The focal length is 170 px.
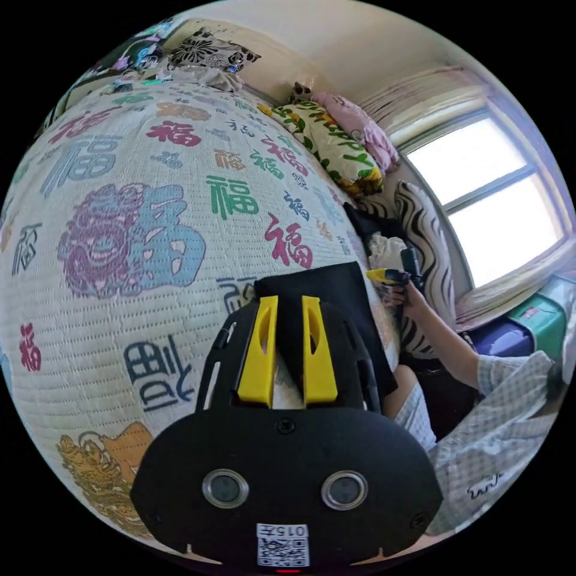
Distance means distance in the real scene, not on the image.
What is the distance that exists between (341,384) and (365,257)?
2.201 feet

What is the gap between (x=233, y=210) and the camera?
0.250 metres

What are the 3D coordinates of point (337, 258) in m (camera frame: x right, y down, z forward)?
(0.128, -0.096, 0.439)

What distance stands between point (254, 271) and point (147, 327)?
0.516 ft

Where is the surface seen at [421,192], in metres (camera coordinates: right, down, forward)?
(0.858, -0.665, 0.776)

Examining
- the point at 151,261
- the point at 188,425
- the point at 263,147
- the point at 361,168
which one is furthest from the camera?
the point at 361,168

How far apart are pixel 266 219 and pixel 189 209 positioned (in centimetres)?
14.0

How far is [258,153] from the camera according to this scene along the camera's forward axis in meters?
0.373

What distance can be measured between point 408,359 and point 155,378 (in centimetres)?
85.4

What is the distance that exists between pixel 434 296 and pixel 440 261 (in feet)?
0.619

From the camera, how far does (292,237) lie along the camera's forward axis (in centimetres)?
32.7

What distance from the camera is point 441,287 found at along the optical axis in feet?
1.908

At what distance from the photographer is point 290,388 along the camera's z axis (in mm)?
215

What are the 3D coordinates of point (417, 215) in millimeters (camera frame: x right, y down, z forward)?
(687, -422, 693)

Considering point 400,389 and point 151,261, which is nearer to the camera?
point 151,261

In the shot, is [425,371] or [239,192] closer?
[239,192]

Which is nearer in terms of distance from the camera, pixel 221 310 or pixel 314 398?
pixel 314 398

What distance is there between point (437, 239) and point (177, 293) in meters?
1.048

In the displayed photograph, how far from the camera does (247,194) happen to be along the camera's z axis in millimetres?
284

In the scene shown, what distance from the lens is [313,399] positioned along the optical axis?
61 mm

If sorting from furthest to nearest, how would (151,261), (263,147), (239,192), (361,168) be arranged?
(361,168)
(263,147)
(239,192)
(151,261)

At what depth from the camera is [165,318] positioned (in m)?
0.144

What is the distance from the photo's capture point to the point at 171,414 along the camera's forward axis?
113 millimetres
